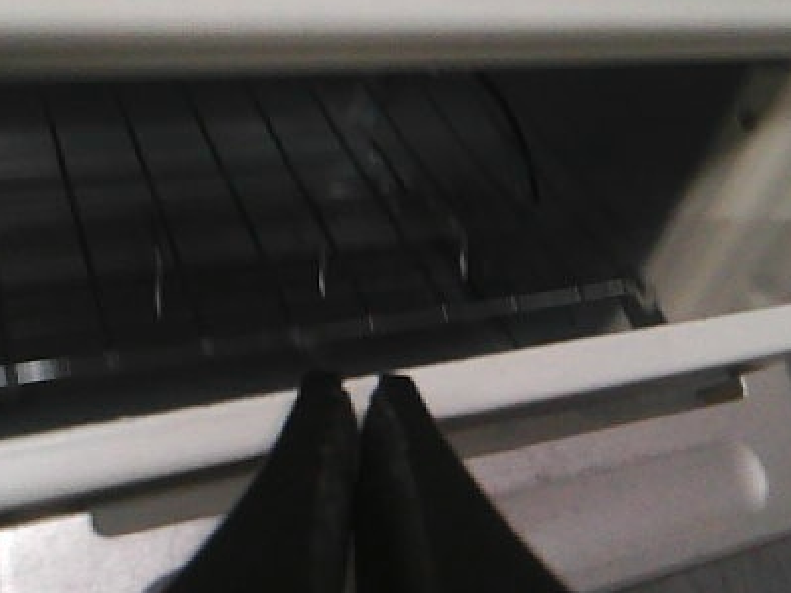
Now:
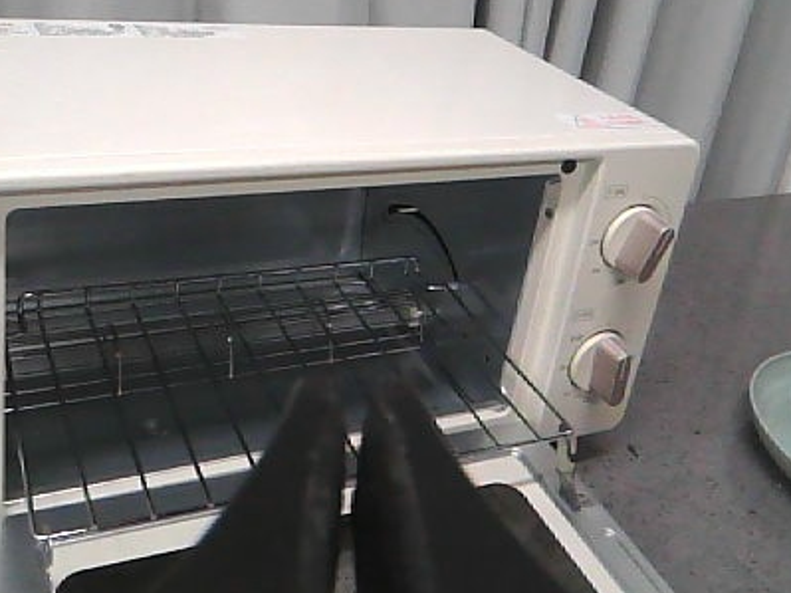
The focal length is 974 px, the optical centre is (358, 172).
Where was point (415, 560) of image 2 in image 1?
on the gripper
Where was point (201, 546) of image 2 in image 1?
on the gripper
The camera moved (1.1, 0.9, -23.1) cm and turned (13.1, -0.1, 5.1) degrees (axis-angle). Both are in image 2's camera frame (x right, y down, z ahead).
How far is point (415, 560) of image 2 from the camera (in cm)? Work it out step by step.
Match in image 1: it moves with the camera, so can't triangulate
Depth by eye ~ 7.5 cm
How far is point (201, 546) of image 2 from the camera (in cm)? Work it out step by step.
Match in image 1: it moves with the camera, so can't triangulate
Depth by eye ~ 7.7 cm
